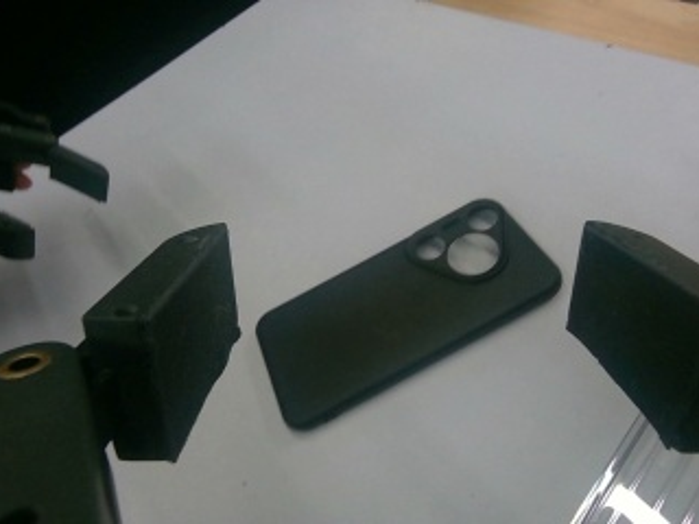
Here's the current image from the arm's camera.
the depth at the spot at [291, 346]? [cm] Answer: Roughly 26.7 cm from the viewpoint.
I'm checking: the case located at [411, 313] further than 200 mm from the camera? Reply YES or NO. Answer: YES
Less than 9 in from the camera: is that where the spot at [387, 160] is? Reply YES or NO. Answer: NO
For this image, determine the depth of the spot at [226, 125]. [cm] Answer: 43.8 cm.
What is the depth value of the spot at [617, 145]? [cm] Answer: That's 29.0 cm.
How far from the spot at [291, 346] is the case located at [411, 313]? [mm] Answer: 70 mm
